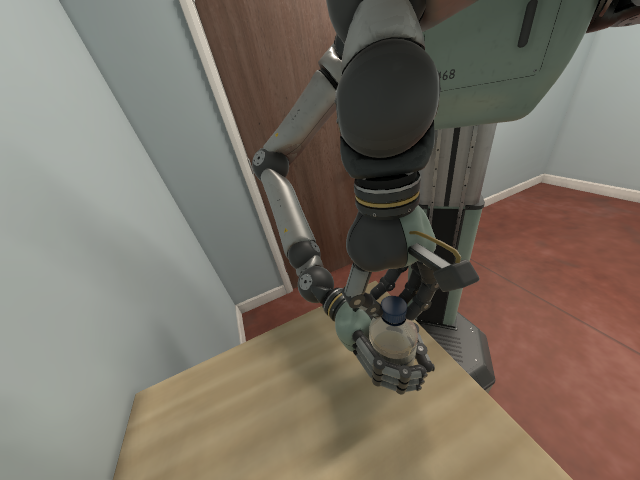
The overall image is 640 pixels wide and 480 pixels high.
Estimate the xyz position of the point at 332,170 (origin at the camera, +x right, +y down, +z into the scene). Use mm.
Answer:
(86, -479, 1552)

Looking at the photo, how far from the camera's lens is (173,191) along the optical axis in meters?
1.234

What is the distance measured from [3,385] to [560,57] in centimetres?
96.1

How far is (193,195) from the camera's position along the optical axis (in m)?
1.282

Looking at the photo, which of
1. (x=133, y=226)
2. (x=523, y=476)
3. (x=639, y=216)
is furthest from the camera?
(x=639, y=216)

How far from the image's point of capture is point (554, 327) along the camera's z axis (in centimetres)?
128.7

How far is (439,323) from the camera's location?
44.77 inches

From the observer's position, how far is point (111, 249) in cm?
57.7

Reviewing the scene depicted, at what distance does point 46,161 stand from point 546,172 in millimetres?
3863

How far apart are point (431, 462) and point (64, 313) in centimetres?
63.2

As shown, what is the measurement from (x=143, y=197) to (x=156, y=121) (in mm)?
455

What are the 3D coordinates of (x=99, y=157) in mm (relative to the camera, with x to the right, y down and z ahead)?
(-672, -251, 685)

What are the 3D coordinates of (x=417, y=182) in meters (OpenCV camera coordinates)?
(0.082, -0.049, 0.190)

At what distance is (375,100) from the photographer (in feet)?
0.472

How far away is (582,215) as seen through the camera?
80.20 inches

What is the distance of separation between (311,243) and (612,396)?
1.575 metres

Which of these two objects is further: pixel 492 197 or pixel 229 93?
pixel 492 197

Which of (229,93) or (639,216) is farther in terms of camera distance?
(639,216)

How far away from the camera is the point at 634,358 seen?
3.617 ft

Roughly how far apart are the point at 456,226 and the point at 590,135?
2693mm

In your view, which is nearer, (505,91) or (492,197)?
(505,91)

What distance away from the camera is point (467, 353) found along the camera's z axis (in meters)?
1.016

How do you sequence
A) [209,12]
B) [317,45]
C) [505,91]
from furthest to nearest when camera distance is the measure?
[317,45] → [209,12] → [505,91]
